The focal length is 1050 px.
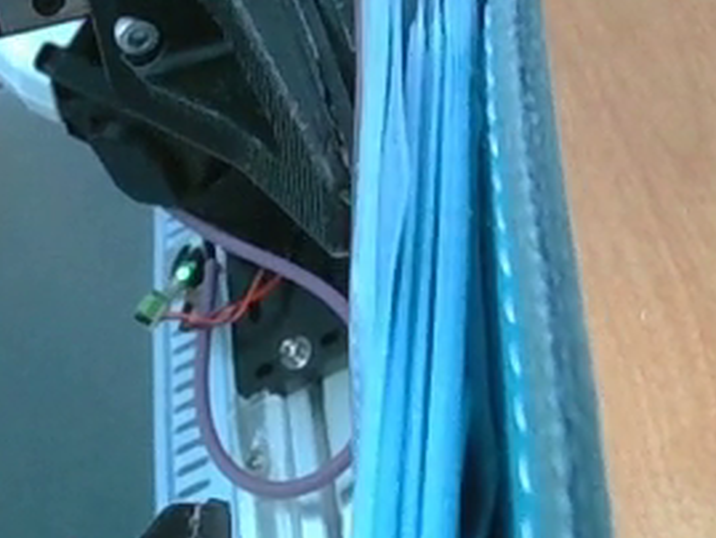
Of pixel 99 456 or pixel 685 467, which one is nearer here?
pixel 685 467

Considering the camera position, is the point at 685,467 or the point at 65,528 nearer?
the point at 685,467

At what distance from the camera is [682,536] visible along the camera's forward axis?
1.147 feet

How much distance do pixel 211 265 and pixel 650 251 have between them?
8.33 inches

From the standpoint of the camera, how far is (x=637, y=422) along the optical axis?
37.8 centimetres

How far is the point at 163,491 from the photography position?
47.5 centimetres

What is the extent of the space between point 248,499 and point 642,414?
6.76 inches

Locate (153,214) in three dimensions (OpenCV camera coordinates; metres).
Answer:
(-0.116, -0.032, 0.590)

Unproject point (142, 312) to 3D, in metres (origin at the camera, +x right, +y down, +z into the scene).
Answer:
(-0.099, 0.020, 0.484)

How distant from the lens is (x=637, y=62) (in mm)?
458

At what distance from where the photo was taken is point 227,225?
47.6 centimetres

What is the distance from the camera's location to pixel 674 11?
18.13 inches

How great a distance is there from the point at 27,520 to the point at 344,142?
0.452 metres

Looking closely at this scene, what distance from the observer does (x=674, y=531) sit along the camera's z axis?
352mm

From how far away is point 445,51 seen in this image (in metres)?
0.085

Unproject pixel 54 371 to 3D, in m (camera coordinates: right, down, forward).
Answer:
(-0.163, 0.054, 0.567)

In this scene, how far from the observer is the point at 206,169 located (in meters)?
0.442

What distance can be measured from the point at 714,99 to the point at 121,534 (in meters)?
0.321

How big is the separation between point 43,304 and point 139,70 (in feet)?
1.516

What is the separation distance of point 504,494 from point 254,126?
8.8 centimetres
